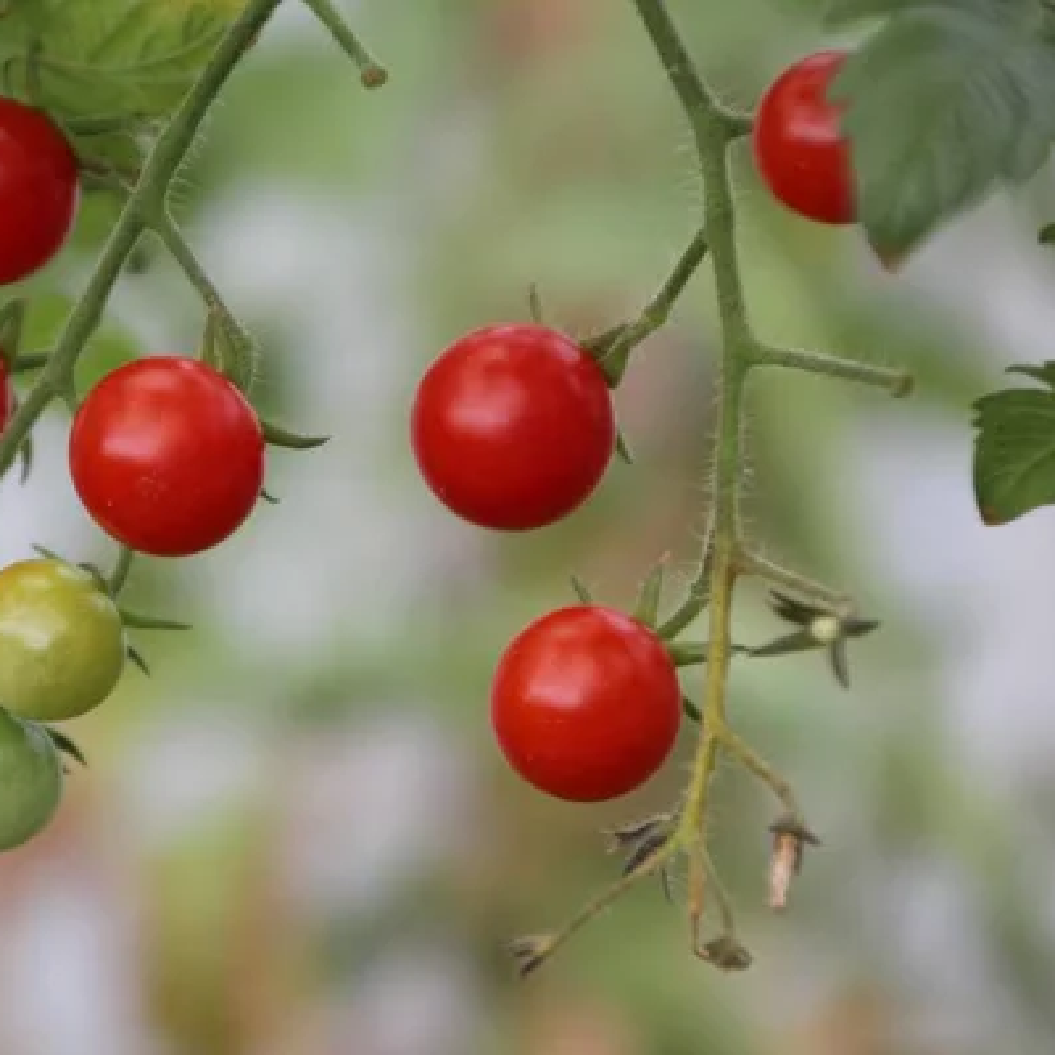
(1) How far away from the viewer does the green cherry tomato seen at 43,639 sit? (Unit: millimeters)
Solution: I'd estimate 415 mm.
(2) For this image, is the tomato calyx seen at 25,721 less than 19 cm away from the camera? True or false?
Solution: false
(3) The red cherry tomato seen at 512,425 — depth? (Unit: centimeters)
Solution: Somewhere near 40 cm.
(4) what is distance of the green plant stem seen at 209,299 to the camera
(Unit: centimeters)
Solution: 41 cm from the camera.
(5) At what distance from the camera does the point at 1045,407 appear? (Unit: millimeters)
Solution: The depth is 416 mm.
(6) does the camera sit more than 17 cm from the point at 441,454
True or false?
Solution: true
